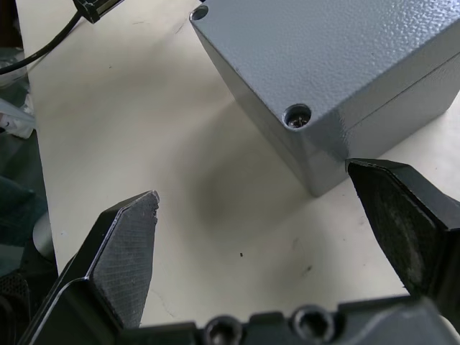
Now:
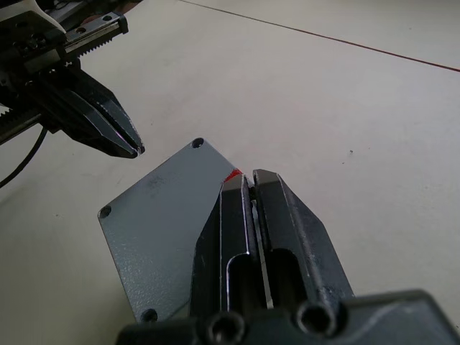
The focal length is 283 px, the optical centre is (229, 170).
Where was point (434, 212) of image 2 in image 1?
out of view
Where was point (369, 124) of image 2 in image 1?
out of view
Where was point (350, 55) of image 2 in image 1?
out of view
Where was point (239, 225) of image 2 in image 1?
on the gripper
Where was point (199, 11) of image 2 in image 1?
out of view
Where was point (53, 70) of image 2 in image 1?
out of view
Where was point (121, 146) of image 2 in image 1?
out of view
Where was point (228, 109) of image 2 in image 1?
out of view
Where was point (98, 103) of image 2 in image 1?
out of view
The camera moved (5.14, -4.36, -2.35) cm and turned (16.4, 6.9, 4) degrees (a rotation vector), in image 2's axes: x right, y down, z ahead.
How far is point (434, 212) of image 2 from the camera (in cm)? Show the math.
Same point in image 1: out of view, so can't triangulate
Estimated depth: about 15.3 cm
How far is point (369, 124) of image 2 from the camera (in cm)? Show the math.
Same point in image 1: out of view, so can't triangulate
Estimated depth: about 19.9 cm
